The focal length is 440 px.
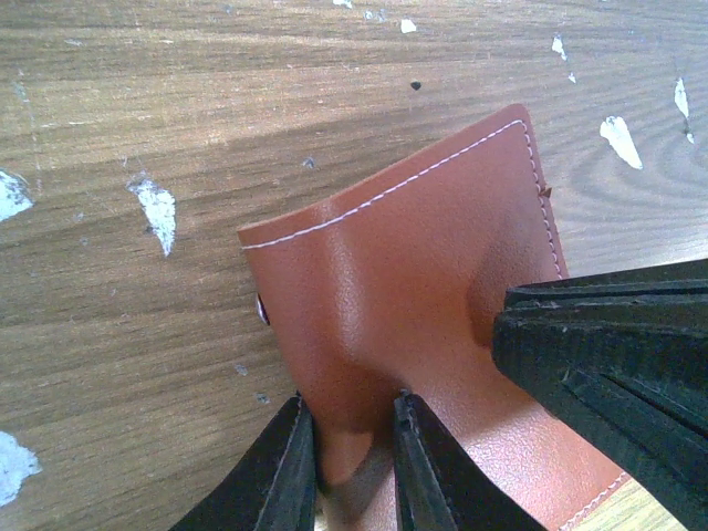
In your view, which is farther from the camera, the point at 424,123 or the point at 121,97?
the point at 424,123

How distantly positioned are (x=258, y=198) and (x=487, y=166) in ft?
0.16

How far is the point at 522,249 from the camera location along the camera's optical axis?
0.10m

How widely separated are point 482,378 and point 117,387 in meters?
0.08

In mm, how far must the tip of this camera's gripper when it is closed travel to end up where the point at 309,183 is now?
54

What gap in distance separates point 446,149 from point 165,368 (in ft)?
0.24

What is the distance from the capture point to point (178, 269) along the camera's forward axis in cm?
8.6

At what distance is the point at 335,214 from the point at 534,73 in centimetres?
8.0

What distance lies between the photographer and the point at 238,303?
9.1 cm

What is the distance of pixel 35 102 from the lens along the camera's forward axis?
7.5 centimetres

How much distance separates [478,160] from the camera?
93 millimetres

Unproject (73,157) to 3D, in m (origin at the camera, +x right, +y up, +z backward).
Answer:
(-0.050, 0.020, -0.078)

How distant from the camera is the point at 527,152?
0.322ft

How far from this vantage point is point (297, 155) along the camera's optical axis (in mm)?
94

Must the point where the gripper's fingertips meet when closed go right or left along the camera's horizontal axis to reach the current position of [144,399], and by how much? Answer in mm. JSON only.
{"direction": "left", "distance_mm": 42}

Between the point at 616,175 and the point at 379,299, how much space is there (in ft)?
0.33

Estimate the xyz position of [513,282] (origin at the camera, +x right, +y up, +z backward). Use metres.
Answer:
(0.037, -0.003, -0.100)

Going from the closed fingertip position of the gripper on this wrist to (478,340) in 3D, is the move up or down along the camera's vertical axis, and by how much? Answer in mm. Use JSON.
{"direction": "up", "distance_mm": 18}

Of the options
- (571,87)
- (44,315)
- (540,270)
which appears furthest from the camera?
(571,87)

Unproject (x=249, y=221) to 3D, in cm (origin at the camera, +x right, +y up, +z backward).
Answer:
(-2.2, 1.0, -9.1)

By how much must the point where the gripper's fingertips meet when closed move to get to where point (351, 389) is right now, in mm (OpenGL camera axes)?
(-1, 11, 10)

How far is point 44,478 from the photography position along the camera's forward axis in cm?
7.9

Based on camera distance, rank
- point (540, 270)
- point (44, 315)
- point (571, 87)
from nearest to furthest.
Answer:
point (44, 315), point (540, 270), point (571, 87)

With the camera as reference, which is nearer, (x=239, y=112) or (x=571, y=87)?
(x=239, y=112)

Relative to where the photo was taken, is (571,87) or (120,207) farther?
(571,87)

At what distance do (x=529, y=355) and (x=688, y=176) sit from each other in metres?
0.12

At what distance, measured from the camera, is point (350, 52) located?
0.320ft
